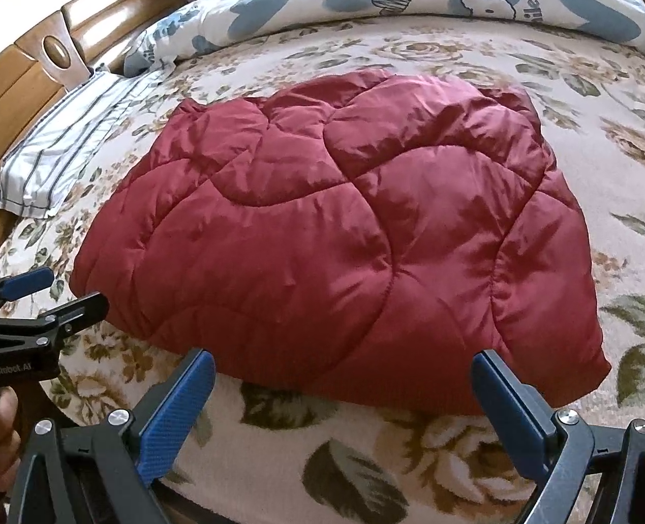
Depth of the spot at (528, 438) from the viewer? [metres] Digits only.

0.064

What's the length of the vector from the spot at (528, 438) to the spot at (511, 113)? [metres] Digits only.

0.277

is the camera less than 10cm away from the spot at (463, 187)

No.

